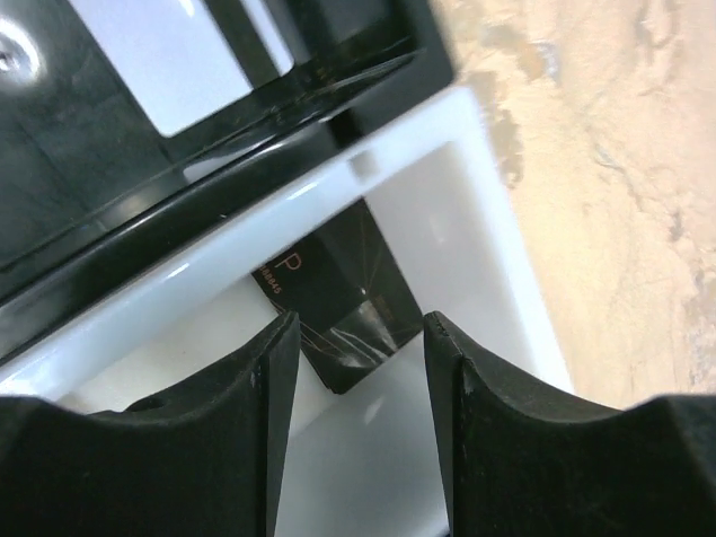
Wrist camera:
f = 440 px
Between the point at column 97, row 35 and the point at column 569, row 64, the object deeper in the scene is the point at column 569, row 64.
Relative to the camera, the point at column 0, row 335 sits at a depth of 7.8cm.
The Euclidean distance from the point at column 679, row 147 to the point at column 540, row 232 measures 12.5cm.
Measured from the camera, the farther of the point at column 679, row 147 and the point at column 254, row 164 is the point at column 679, row 147.
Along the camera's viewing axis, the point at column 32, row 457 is 3.5cm out.
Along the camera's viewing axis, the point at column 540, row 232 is 24.1cm out.
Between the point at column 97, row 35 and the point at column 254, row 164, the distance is 8.9cm.
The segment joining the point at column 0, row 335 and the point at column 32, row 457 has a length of 5.7cm.
